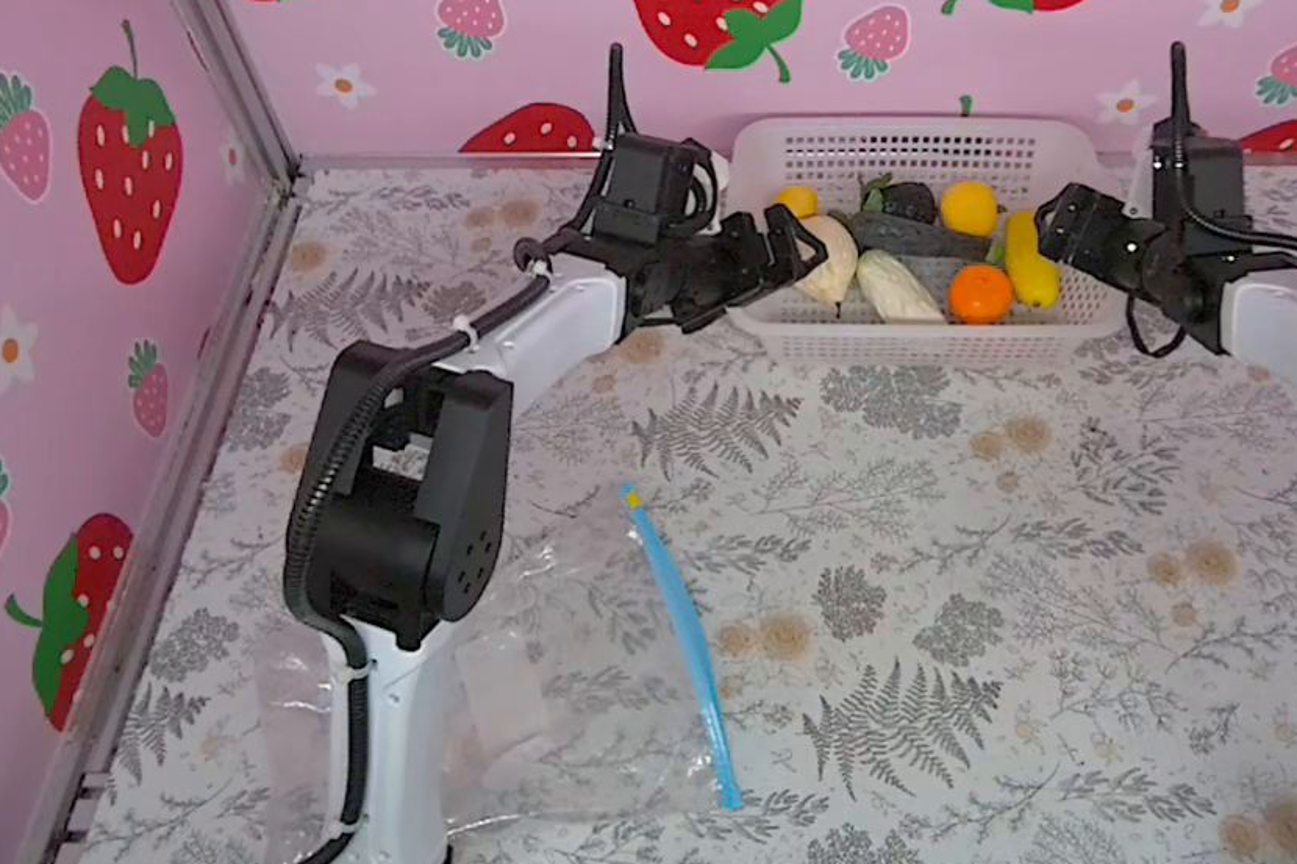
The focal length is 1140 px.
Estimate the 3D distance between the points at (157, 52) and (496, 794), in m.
0.722
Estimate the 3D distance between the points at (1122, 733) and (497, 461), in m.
0.552
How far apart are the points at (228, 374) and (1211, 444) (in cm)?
92.6
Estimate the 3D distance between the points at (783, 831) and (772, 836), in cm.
0.9
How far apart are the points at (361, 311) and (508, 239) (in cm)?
16.1
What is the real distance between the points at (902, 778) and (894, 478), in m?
0.251
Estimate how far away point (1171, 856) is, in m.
0.808
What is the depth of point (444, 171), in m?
1.229
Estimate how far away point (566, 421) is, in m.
1.038
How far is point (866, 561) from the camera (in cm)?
95.2
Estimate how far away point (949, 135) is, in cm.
113.7
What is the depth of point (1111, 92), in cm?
121.5
